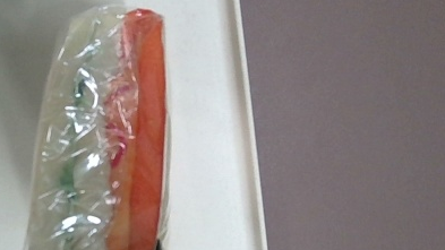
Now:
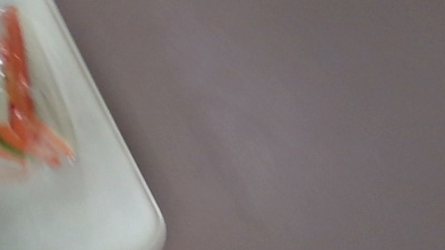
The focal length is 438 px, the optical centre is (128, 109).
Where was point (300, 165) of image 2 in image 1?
out of view
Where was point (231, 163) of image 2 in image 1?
out of view
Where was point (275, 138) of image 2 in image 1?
out of view
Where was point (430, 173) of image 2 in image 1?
out of view
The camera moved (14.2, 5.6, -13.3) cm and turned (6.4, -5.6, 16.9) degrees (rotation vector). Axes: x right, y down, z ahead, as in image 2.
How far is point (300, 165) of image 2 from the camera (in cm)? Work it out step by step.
Match in image 1: out of view, so can't triangulate
Depth by eye ≈ 39.7 cm
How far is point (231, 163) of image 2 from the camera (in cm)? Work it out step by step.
Match in image 1: out of view, so can't triangulate
Depth by eye ≈ 39.8 cm
